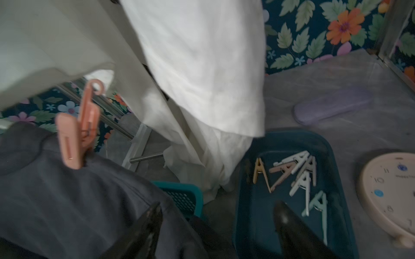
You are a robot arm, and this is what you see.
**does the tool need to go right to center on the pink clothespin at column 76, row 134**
No

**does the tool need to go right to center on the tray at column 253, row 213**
Yes

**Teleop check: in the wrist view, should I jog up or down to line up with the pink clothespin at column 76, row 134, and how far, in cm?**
2.7 cm up

